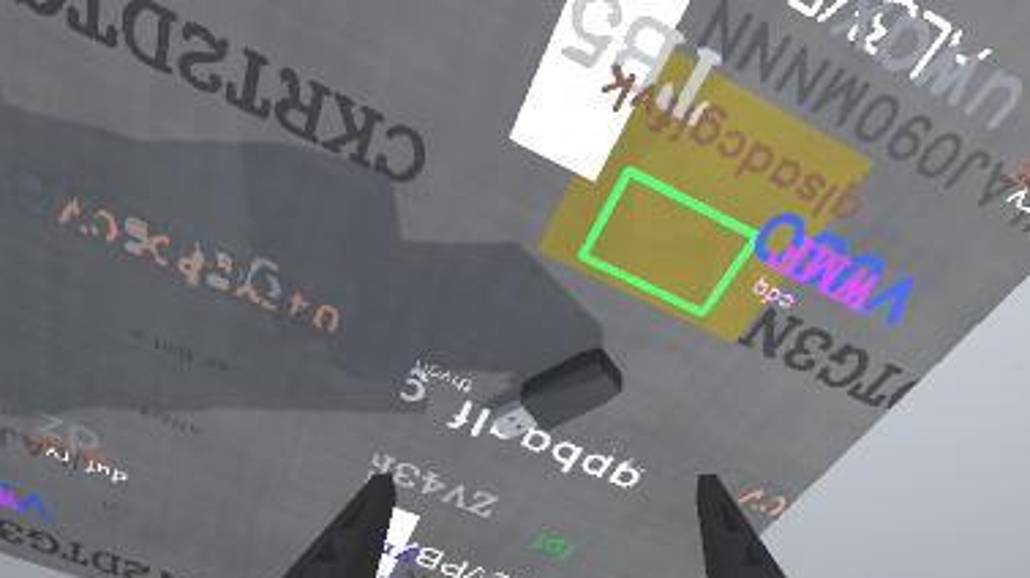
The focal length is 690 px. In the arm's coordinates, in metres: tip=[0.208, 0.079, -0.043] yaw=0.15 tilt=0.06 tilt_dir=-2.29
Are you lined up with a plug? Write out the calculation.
Plug: pixel (562, 393)
Where the gripper would land: (564, 343)
Offset right in the picture ≈ 0.000 m
Offset up in the picture ≈ -0.010 m
Picture right, in the arm's axes = (cos(yaw), sin(yaw)) = (cos(0.15), sin(0.15)) = (0.989, 0.149)
Picture up, in the arm's axes = (-sin(yaw), cos(yaw)) = (-0.149, 0.989)
Move = offset right × picture right + offset up × picture up = 0.000 × (0.989, 0.149) + (-0.010) × (-0.149, 0.989) = (0.001, -0.010) m
New position = tip + move = (0.208, 0.079) + (0.001, -0.010) = (0.209, 0.069) m
Distance to move = √(0.001² + (-0.010)²) = 0.010 m
Lined up (within 0.02 m)? 0.010 < 0.02, so yes
